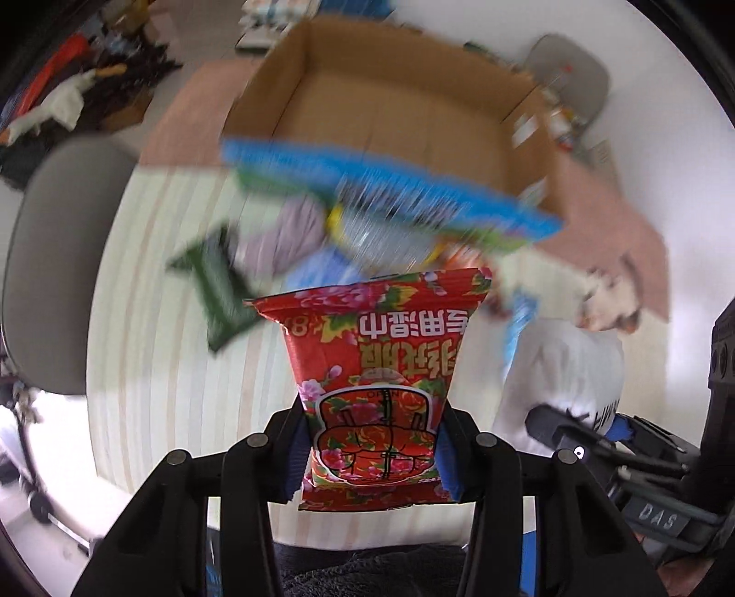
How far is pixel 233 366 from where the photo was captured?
271mm

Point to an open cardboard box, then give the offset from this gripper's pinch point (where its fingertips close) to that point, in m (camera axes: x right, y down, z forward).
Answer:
(399,105), offset (0.041, -0.316, 0.182)

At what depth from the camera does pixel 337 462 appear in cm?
9.6

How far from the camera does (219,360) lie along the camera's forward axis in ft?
0.881

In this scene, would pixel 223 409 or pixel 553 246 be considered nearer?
pixel 223 409

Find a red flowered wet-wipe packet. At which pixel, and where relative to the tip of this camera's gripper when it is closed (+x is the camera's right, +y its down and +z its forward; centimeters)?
[374,367], offset (0.2, -1.7, -4.3)

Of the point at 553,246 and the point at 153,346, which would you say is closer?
the point at 153,346

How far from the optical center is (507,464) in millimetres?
63

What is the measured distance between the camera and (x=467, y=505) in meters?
0.299

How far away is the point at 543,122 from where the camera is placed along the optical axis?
232 mm

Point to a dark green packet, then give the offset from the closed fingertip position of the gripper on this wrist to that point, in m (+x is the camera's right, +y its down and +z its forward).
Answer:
(216, 289), offset (-0.151, -0.056, 0.118)

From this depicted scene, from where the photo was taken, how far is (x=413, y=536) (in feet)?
0.935

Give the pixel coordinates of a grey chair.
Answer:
(64, 257)

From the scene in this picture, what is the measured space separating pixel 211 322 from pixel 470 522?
42.4cm

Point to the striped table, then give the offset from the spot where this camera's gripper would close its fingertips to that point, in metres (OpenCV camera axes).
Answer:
(161, 367), offset (-0.239, 0.030, 0.124)

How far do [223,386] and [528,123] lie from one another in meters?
0.481

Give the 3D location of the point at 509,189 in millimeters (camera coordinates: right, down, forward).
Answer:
(184, -160, 316)

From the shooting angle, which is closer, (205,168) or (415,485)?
(415,485)

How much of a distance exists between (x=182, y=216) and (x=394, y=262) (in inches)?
10.08

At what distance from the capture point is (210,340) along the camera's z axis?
0.264 meters

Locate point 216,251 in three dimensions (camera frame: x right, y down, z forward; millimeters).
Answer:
(-149, -57, 240)

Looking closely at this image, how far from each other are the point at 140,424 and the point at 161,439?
35 millimetres
